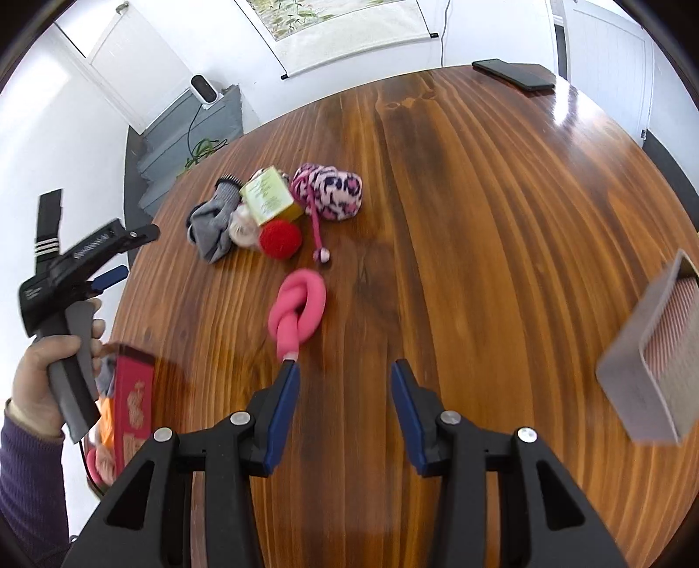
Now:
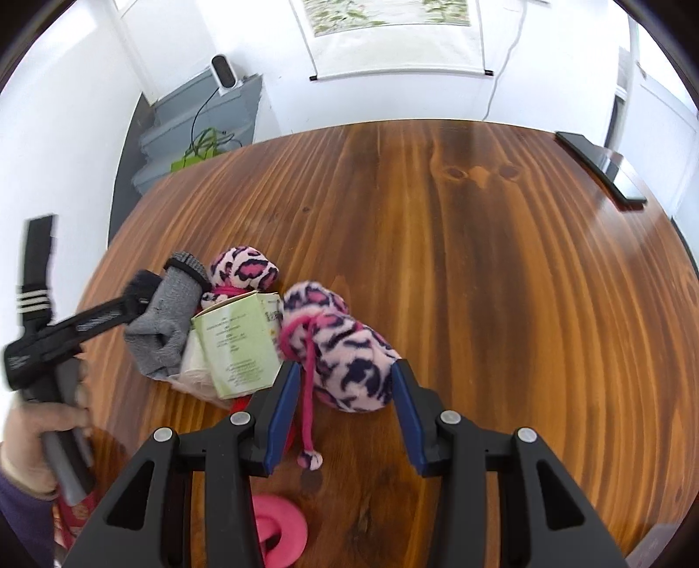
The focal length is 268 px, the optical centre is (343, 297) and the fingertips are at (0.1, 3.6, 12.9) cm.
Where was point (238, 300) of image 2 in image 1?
[264, 173]
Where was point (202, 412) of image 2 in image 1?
[249, 268]
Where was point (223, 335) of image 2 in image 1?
[258, 190]
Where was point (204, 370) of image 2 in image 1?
[248, 214]
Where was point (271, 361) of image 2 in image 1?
[287, 196]
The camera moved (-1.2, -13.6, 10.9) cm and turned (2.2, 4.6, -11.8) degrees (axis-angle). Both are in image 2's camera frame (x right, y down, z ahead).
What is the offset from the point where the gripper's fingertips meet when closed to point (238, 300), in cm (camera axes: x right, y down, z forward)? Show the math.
Same point in image 1: (264, 173)
Lens distortion: too large to triangulate
Depth by eye ~ 13.7 cm
Right of the camera ~ -5.7 cm
Down from the camera ~ 0.2 cm
From the fingertips = (right, down, depth) - fingertips = (-5.7, 0.2, 13.7) - (0.1, 3.6, 12.9) = (-5.8, -3.4, 0.8) cm
Between the fingers? no
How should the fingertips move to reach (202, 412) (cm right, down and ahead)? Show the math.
Same point in image 1: (249, 268)
Lens distortion: too large to triangulate
Depth by eye ~ 17.3 cm
Right of the camera ~ -10.9 cm
Down from the camera ~ 8.9 cm
From the fingertips = (right, down, depth) - fingertips = (-10.9, 8.9, 17.3) - (0.1, 3.6, 12.9) = (-11.0, 5.3, 4.4) cm
Between the fingers? no
